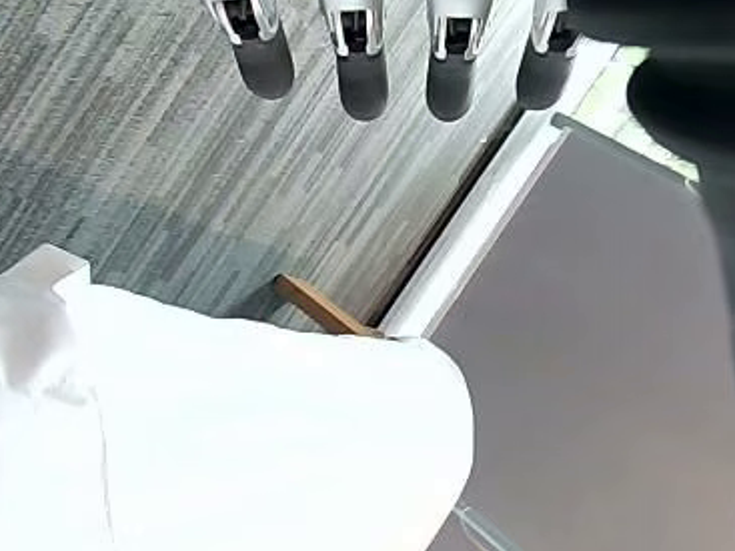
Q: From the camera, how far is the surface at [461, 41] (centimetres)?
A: That's 15.9 cm.
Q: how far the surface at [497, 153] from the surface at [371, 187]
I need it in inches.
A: About 15.8 in apart.
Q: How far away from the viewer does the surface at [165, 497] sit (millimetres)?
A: Somewhere near 384 mm.
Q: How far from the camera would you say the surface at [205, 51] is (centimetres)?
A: About 91.6 cm.
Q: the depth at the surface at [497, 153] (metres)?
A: I'd estimate 1.547 m.
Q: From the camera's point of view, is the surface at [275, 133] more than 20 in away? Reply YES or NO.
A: YES
